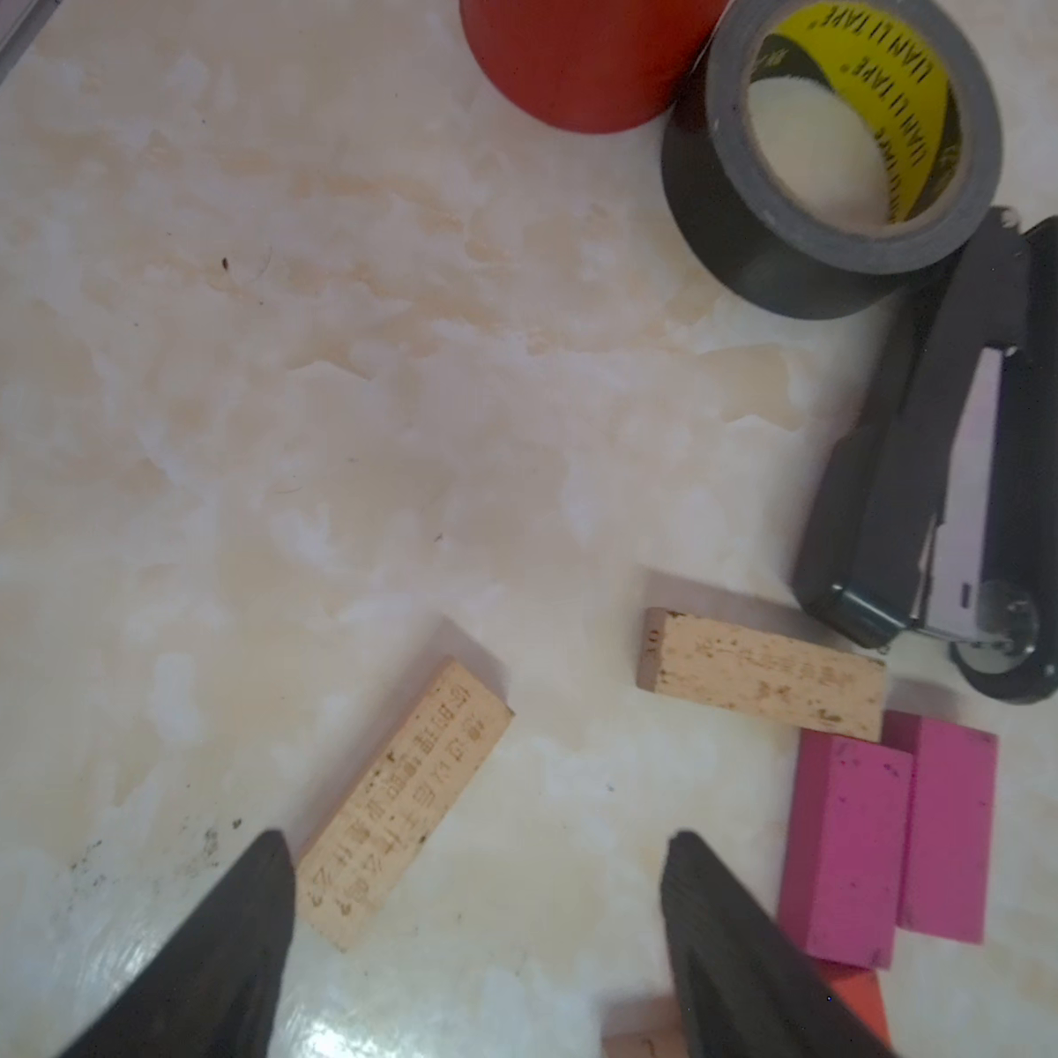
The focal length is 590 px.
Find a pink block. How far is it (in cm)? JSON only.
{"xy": [840, 887], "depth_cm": 17.7}
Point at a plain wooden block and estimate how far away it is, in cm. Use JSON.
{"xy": [711, 663], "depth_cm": 18.1}
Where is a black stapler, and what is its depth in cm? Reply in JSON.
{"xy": [940, 538], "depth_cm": 18.6}
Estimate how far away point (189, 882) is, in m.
0.17
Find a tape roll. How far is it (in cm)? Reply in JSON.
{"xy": [887, 53], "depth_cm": 20.8}
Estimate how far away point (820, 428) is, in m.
0.21
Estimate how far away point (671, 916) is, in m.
0.09
